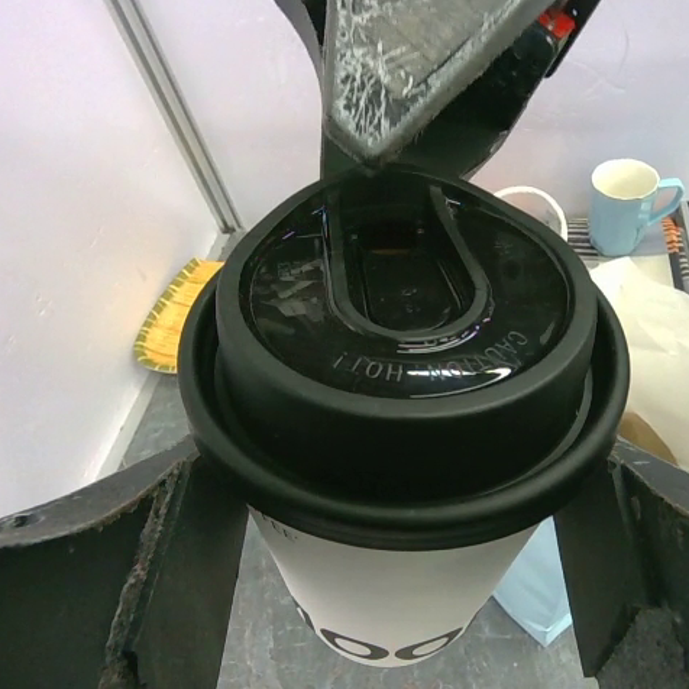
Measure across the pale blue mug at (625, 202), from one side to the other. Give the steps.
Physical size ~ 10.0 cm
Opposite edges: (595, 170), (648, 225)
Size in the image = sqrt((648 - 595)**2 + (225 - 170)**2) = 76 px
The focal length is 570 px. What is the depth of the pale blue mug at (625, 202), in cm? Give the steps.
Depth = focal length * physical size / size in the image = 570 * 10.0 / 76 = 75.0 cm
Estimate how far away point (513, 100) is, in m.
0.180
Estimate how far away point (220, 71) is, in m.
0.773
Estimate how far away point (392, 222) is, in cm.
12.5
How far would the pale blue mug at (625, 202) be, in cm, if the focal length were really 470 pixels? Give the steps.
Depth = focal length * physical size / size in the image = 470 * 10.0 / 76 = 61.8 cm
